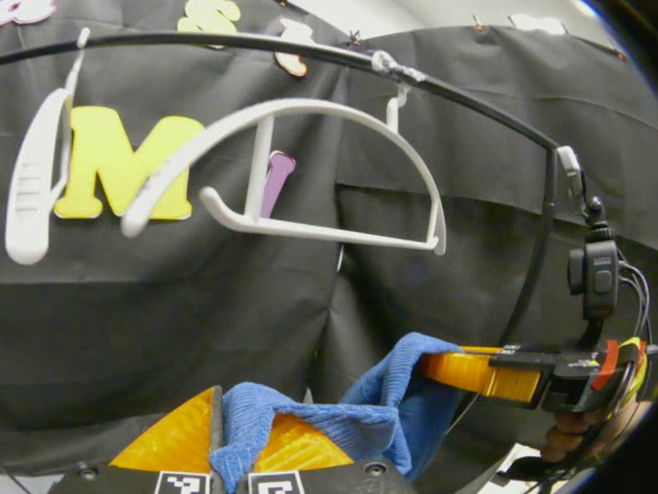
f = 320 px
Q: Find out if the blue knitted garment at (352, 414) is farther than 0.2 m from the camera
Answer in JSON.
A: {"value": false}
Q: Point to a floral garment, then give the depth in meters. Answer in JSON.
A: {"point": null, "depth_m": null}
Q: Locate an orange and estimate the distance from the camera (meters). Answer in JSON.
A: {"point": null, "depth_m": null}
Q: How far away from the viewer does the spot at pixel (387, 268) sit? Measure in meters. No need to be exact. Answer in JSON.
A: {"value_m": 0.93}
